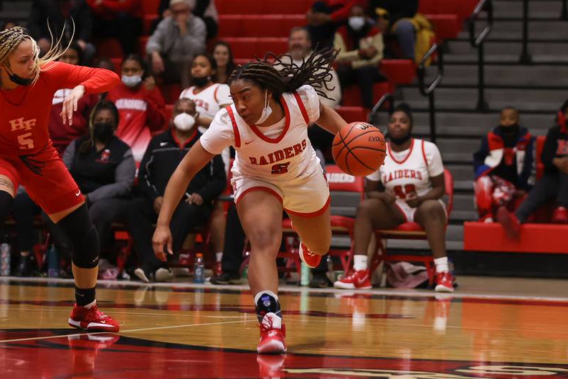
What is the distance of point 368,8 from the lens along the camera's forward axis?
1963 centimetres

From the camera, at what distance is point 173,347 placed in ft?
23.0

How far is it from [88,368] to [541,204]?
31.9 ft

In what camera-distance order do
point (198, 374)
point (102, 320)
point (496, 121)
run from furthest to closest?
point (496, 121)
point (102, 320)
point (198, 374)

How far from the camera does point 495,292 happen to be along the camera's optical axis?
13.0 m

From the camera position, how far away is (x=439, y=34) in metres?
20.2

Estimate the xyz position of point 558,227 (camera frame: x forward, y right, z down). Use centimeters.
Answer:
(1472, 250, 34)

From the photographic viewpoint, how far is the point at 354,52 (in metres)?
17.8

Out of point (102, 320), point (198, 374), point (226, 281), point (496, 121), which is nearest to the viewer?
point (198, 374)

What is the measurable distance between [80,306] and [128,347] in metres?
1.32

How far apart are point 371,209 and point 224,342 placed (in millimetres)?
6399

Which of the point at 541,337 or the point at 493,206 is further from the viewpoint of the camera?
the point at 493,206

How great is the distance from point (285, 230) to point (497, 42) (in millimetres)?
6665

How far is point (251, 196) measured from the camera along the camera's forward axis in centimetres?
782

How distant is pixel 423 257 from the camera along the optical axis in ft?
45.0

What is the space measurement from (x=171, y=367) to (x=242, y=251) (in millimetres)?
8457

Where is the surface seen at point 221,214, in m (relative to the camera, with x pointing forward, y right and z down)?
(14.48, -0.56, 0.22)

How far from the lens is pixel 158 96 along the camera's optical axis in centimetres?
1620

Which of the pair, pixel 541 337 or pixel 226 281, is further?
pixel 226 281

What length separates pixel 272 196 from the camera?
7.90 metres

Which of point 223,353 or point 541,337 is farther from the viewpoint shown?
point 541,337

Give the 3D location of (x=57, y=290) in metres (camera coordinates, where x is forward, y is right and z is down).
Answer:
(12.38, -1.74, 0.77)

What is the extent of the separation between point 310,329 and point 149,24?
12506mm
